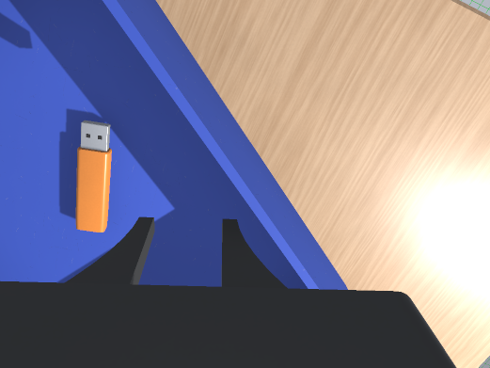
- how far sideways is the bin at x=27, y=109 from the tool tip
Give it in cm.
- 7.8 cm to the left.
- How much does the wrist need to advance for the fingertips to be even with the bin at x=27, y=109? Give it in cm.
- 6.4 cm.
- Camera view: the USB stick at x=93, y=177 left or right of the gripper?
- Left.
